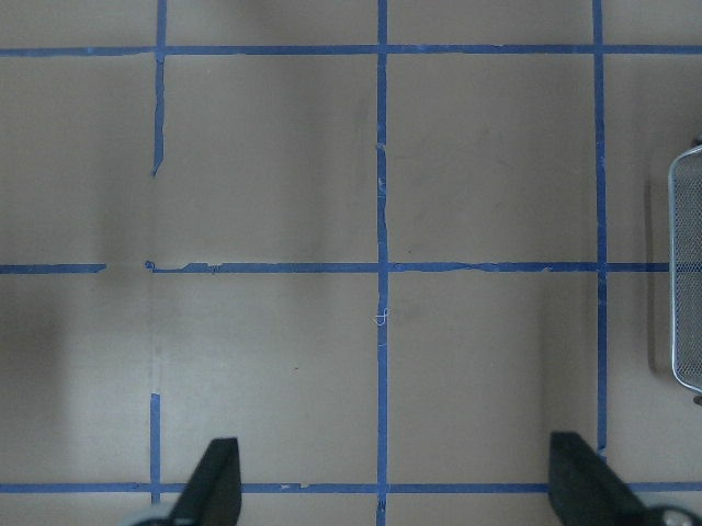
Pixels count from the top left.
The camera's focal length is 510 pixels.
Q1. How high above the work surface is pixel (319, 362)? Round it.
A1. Its height is 0 cm.

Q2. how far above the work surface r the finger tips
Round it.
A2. The drop is 39 cm.

